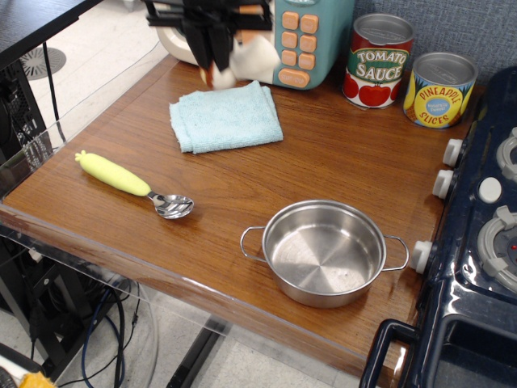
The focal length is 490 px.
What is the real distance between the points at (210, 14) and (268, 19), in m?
0.046
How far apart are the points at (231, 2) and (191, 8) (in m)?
0.031
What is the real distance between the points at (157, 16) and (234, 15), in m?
0.061
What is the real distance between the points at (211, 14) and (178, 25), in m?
0.028
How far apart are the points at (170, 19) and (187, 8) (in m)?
0.026
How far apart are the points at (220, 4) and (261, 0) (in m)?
0.030
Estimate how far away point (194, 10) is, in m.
0.362
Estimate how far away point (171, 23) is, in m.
0.388
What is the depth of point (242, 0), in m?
0.358
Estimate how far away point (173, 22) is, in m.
0.386
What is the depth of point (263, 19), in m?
0.371
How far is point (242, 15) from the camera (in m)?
0.376
